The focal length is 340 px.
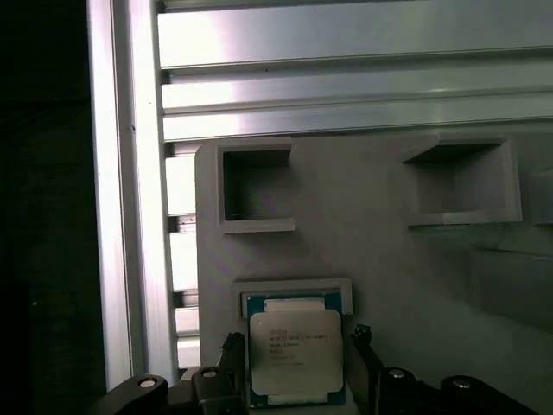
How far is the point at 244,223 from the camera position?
138 millimetres

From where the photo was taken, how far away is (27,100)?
1025 millimetres

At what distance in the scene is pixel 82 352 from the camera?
0.999m

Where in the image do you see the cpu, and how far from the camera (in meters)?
(295, 356), 0.156 meters

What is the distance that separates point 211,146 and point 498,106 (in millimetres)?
160

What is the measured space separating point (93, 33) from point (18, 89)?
3.671 feet

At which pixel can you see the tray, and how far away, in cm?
[380,252], 17.7 cm

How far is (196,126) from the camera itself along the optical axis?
0.607 feet

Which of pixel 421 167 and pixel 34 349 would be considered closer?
pixel 421 167

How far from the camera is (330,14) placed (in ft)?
0.617

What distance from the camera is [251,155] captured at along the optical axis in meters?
0.149

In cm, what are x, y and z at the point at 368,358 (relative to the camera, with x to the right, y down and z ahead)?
(3.4, 5.4, 12.5)

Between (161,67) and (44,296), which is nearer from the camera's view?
(161,67)

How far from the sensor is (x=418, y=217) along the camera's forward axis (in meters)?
0.164

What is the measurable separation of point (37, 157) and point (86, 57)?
33.9 centimetres

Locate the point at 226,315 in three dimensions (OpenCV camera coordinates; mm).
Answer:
(-25, 52, 174)

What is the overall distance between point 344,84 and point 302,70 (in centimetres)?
2.4

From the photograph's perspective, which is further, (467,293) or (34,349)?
(34,349)

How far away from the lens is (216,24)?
0.612 feet
